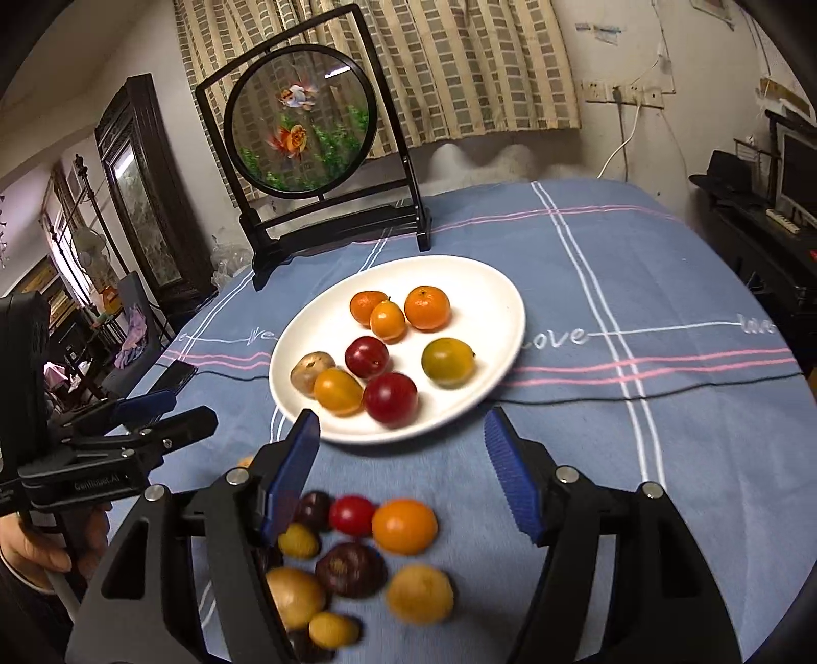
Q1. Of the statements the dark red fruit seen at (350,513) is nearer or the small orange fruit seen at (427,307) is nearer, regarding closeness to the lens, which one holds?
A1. The dark red fruit is nearer

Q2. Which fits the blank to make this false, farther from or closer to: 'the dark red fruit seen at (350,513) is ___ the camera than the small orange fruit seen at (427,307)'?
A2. Farther from

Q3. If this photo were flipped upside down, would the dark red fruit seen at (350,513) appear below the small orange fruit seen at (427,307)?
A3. No

